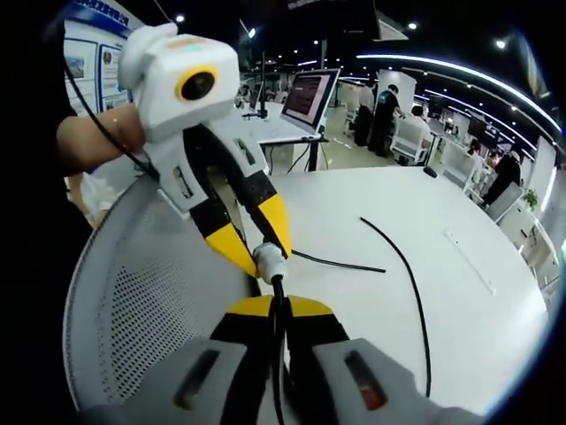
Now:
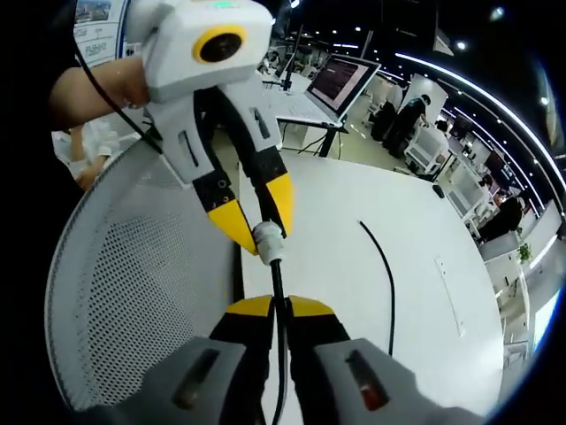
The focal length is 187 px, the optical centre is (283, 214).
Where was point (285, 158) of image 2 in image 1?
[273, 179]
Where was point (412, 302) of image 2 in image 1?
[432, 277]
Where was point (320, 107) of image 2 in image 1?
[297, 125]
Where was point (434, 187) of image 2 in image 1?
[425, 169]
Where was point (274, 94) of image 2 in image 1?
[253, 123]
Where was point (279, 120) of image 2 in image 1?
[262, 146]
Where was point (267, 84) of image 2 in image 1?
[245, 117]
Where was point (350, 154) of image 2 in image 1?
[338, 165]
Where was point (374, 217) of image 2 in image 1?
[374, 210]
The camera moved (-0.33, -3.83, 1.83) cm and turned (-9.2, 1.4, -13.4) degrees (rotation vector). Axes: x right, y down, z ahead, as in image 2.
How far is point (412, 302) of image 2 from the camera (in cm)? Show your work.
Match in image 1: (432, 277)
Lens distortion: too large to triangulate
Depth by eye ≈ 32.7 cm
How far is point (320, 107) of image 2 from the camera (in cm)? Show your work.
Match in image 1: (297, 125)
Lens distortion: too large to triangulate
Depth by eye ≈ 56.8 cm
